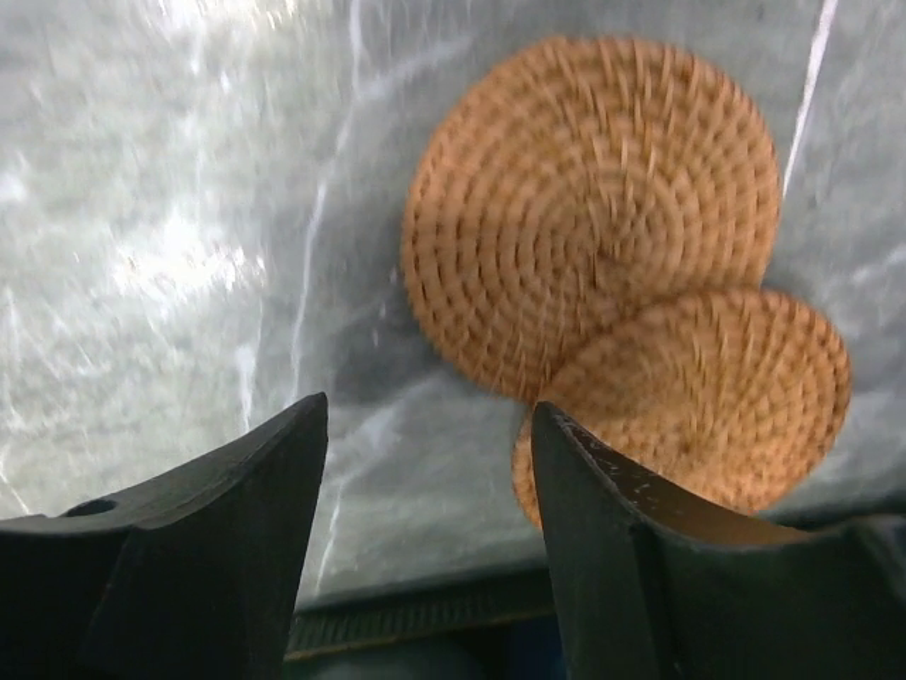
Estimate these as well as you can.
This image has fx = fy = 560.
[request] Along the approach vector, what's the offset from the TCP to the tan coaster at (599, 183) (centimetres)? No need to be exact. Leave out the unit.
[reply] 4
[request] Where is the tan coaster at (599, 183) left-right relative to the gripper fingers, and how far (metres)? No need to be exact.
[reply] 0.04 right
